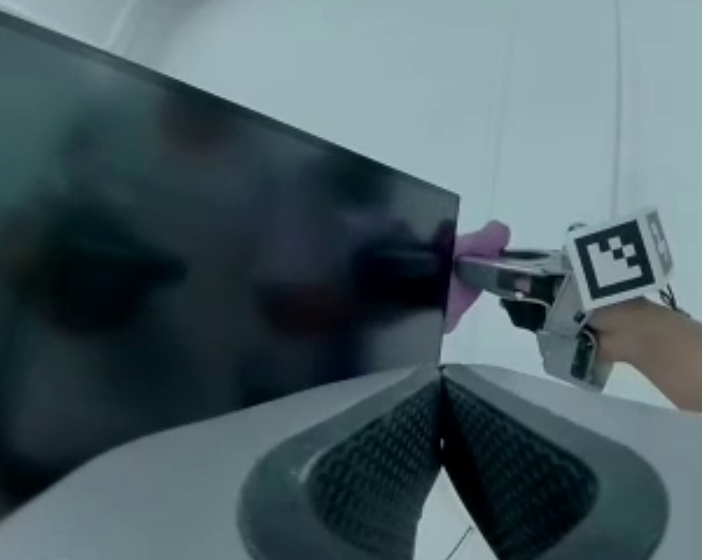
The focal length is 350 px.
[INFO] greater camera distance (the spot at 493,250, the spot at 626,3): spot at 626,3
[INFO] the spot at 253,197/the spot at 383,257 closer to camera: spot at 253,197
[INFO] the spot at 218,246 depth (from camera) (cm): 20.4
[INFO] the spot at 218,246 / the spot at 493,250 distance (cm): 26.4
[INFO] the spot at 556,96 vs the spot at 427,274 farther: spot at 556,96
